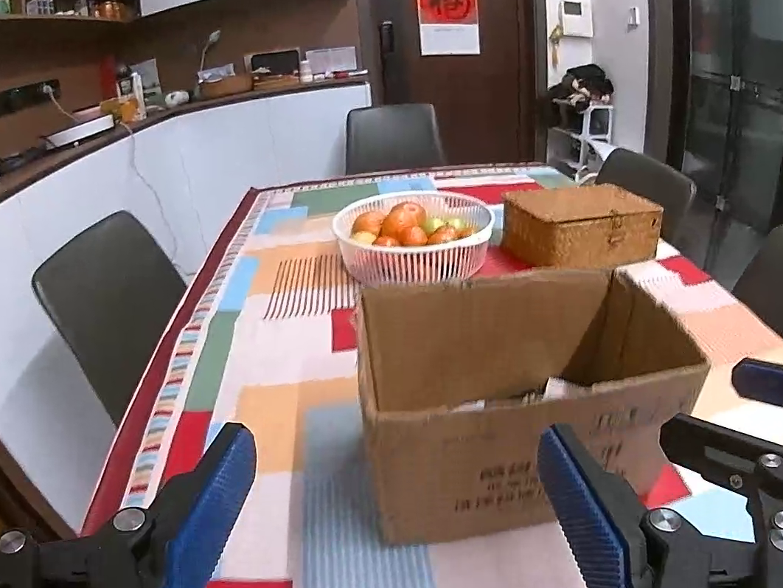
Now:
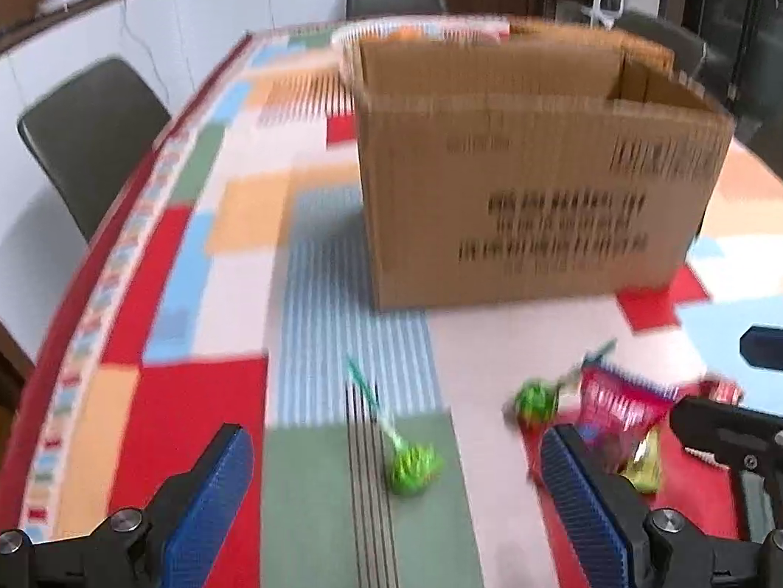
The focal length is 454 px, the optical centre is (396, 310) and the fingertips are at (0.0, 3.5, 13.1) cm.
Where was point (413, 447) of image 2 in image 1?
out of view
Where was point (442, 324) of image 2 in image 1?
[442, 554]
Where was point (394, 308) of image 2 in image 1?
[400, 542]
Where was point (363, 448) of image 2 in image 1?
out of view
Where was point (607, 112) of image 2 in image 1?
[585, 394]
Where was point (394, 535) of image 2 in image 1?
out of view
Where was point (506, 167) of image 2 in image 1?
[495, 450]
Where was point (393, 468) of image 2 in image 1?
out of view
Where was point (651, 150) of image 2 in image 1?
[627, 412]
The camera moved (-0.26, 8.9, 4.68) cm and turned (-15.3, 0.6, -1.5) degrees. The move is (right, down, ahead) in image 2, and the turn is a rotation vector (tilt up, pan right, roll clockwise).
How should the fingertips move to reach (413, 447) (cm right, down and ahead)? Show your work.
Same point in image 1: out of view, so can't triangulate
Depth ~ 22.1 cm
Right of the camera ~ 0.9 cm
Down from the camera ~ 6.9 cm
From the fingertips = (right, down, depth) - fingertips = (0.9, 6.9, 22.1) - (0.0, 3.5, 13.1) = (0.9, 3.4, 9.0) cm
Would closing now pinch that exact spot? no
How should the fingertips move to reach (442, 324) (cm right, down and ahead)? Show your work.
Same point in image 1: (442, 554)
Lens distortion: too large to triangulate
Depth ~ 30.3 cm
Right of the camera = (x - centre x) * depth / focal length = (442 - 396) * 30.3 / 454 = 3.1 cm
Down from the camera = (y - centre y) * depth / focal length = (324 - 310) * 30.3 / 454 = 0.9 cm
From the fingertips = (right, down, depth) - fingertips = (3.1, 0.9, 30.3) - (0.0, 3.5, 13.1) = (3.1, -2.6, 17.2) cm
Would closing now pinch that exact spot? no
